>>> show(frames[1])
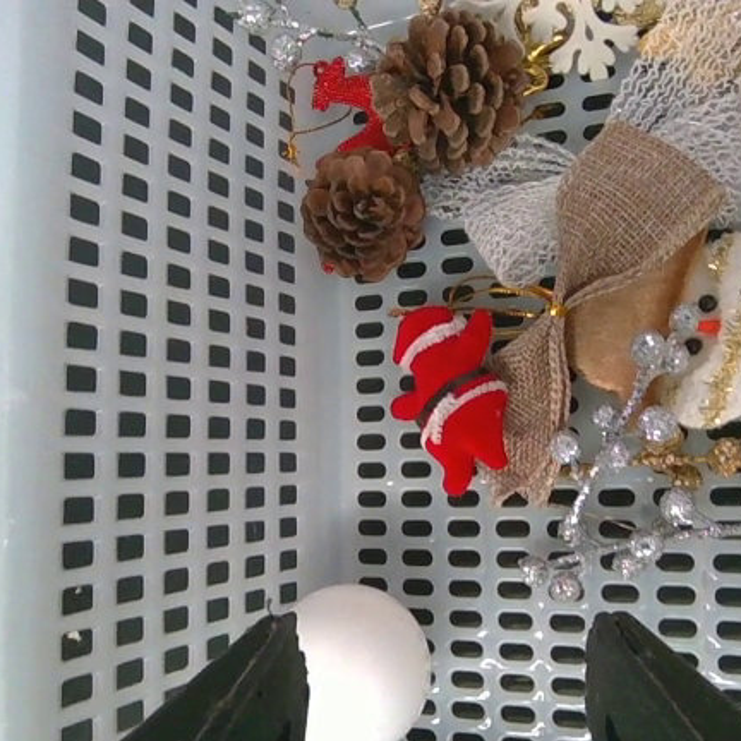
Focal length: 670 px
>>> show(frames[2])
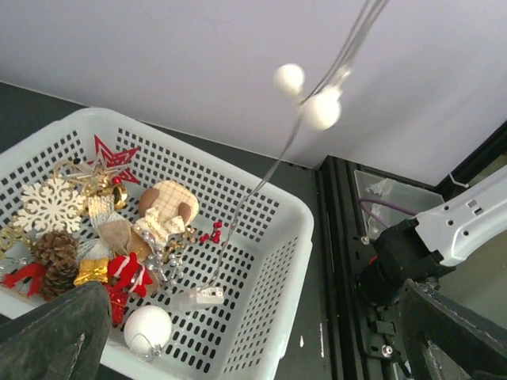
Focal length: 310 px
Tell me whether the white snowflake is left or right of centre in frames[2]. Left
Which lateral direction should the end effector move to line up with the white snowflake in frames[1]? Right
